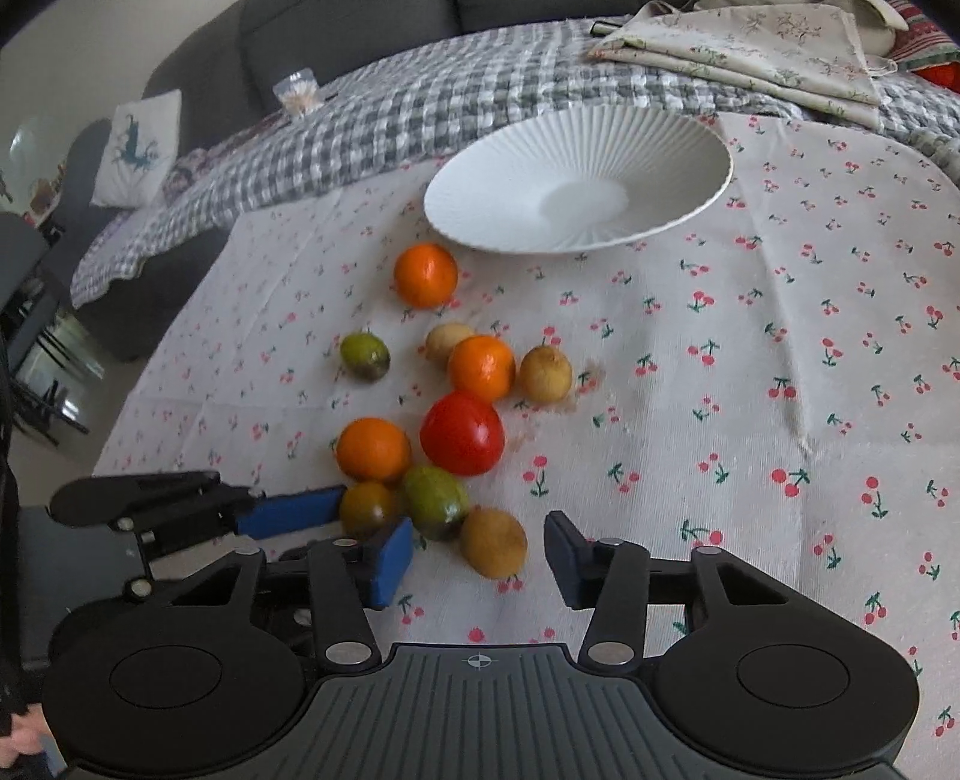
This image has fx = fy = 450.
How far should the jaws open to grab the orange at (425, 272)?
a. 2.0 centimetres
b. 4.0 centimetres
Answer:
b. 4.0 centimetres
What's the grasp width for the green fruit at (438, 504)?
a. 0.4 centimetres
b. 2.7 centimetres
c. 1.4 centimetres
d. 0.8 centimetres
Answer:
b. 2.7 centimetres
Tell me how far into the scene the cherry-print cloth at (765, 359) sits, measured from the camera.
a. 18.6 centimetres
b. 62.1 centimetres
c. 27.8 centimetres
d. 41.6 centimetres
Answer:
a. 18.6 centimetres
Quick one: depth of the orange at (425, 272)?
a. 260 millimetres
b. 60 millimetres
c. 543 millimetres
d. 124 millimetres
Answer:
a. 260 millimetres
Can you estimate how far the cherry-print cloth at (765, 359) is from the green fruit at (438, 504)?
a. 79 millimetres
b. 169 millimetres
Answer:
b. 169 millimetres
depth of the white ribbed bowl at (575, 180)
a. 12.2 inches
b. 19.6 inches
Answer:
a. 12.2 inches
